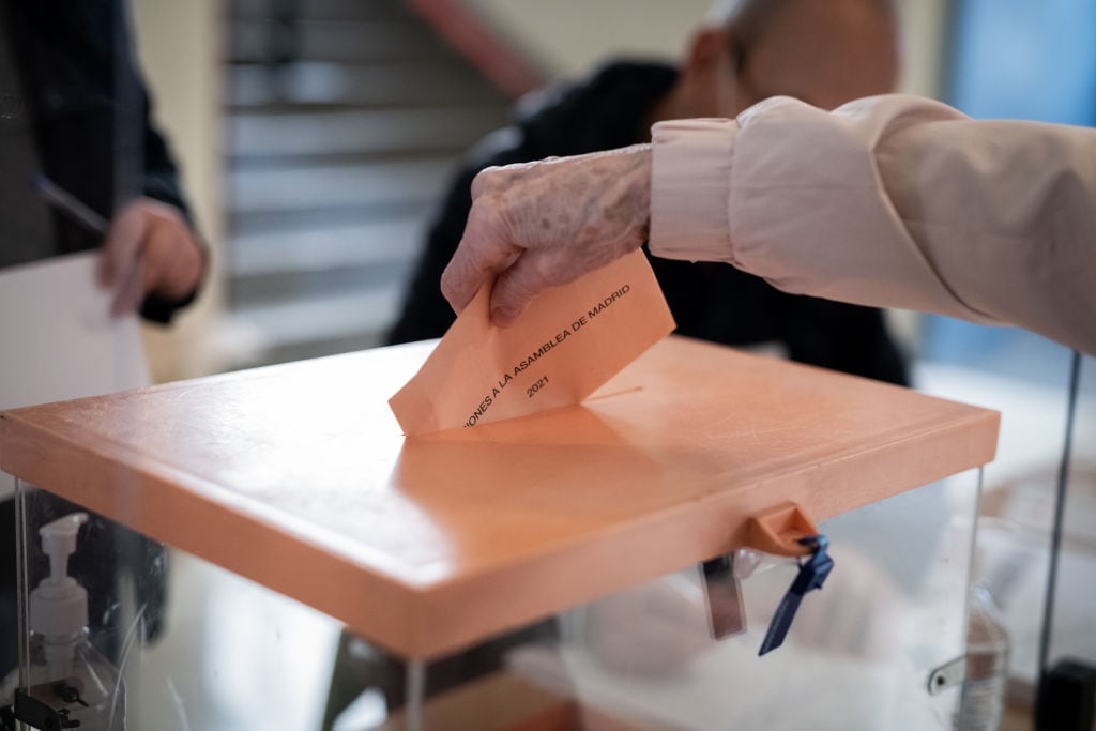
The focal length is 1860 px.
Please, the length of the orange ballot envelope? Roughly is fine. Tell me briefly.

The estimate for the length of the orange ballot envelope is 6 inches.

Checking: how far is the pump nozzle located at x=58, y=585 from my camera right now? Roughly is fine. Tell me briefly.

The pump nozzle located at x=58, y=585 lies at roughly 38 inches from the camera.

